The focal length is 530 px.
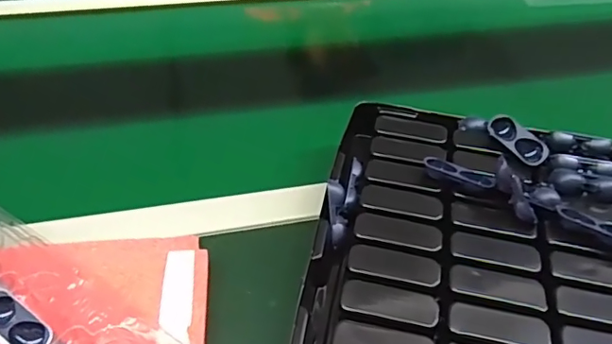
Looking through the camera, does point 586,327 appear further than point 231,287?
No

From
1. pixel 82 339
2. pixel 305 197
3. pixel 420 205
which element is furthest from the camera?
pixel 305 197

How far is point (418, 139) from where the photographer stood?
0.477m

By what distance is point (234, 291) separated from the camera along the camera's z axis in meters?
0.415

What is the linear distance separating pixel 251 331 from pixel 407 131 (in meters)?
0.227

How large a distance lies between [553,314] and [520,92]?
37.7 centimetres

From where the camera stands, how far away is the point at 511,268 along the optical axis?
0.379 metres

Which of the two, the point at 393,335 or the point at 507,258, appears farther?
the point at 507,258

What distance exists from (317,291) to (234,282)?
6.9cm

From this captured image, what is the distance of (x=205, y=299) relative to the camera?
396mm

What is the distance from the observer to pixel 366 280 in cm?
36.8

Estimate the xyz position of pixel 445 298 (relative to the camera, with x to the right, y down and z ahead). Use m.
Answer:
(0.094, 0.085, 0.356)

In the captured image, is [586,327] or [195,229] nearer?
[586,327]

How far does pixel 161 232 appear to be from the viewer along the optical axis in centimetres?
45.3

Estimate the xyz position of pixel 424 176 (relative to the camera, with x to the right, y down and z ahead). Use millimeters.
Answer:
(100, 4, 442)

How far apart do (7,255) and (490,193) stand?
36.6cm

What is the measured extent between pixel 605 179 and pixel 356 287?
0.229 meters

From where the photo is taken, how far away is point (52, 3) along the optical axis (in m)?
0.778

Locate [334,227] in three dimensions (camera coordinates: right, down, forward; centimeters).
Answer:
(2.3, 4.4, 41.8)

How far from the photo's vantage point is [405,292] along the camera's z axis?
14.23 inches

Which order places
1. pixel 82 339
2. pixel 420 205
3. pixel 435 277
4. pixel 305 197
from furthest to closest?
pixel 305 197
pixel 420 205
pixel 435 277
pixel 82 339

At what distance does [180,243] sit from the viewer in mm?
441

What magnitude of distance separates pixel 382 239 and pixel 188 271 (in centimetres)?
15.0
